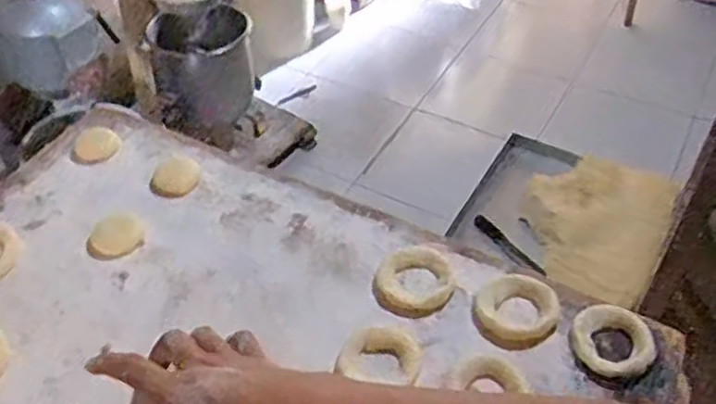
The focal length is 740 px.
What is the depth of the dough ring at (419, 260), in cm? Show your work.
Edges: (372, 282), (455, 282)
Real size ~ 6.9 cm
Apparent size = 455 - 372 = 83 px
Distance from the camera = focal length * real size / apparent size = 740 * 6.9 / 83 = 61.5 cm
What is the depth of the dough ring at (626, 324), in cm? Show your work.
Edges: (569, 341), (654, 341)
Real size ~ 6.5 cm
Apparent size = 654 - 569 = 85 px
Distance from the camera = focal length * real size / apparent size = 740 * 6.5 / 85 = 56.6 cm
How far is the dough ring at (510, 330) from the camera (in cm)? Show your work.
Edges: (472, 310), (561, 310)
Real size ~ 7.0 cm
Apparent size = 561 - 472 = 89 px
Distance from the camera = focal length * real size / apparent size = 740 * 7.0 / 89 = 58.2 cm
